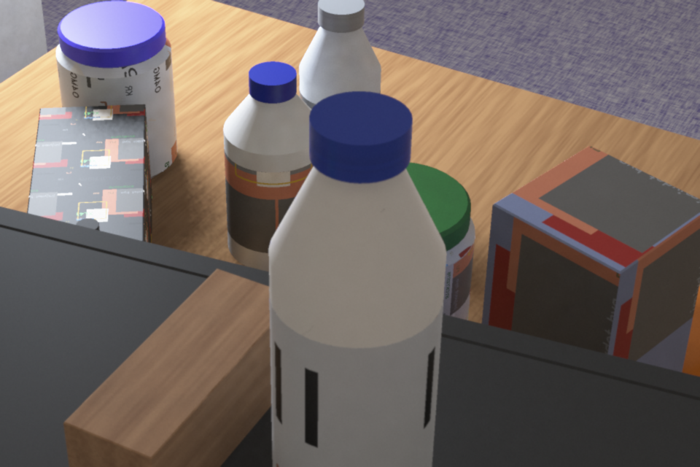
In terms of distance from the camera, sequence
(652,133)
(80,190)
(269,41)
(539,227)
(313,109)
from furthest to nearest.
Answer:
(269,41)
(652,133)
(80,190)
(539,227)
(313,109)

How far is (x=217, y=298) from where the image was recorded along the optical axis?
1.778ft

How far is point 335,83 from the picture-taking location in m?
0.938

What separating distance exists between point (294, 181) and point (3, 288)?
333 mm

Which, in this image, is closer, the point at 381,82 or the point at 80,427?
the point at 80,427

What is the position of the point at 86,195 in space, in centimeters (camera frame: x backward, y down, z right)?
(-89.5, -2.4, -16.3)

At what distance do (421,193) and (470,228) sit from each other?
34 mm

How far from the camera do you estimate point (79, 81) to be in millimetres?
983

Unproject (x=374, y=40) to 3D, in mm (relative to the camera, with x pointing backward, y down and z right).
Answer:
(-2911, -387, 49)

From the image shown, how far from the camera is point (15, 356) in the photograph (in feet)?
1.880

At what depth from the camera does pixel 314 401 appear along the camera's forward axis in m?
0.452

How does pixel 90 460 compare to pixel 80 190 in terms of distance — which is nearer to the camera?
pixel 90 460

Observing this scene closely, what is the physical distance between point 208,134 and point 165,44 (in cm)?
10.3

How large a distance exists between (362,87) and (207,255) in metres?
0.153

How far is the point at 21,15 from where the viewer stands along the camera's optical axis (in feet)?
4.501

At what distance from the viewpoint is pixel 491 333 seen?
589mm

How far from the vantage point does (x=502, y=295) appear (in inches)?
28.05
